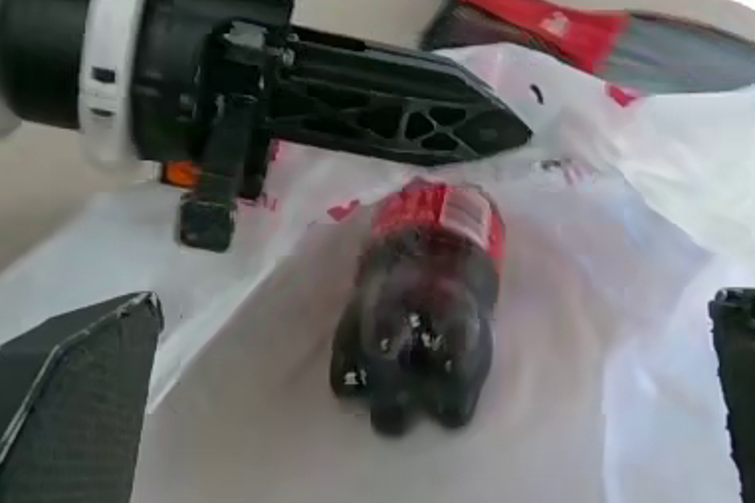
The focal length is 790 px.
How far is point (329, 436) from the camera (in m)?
0.28
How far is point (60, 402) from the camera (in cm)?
7.2
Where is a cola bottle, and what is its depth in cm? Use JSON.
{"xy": [413, 345], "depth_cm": 26.5}
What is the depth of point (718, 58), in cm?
50.6
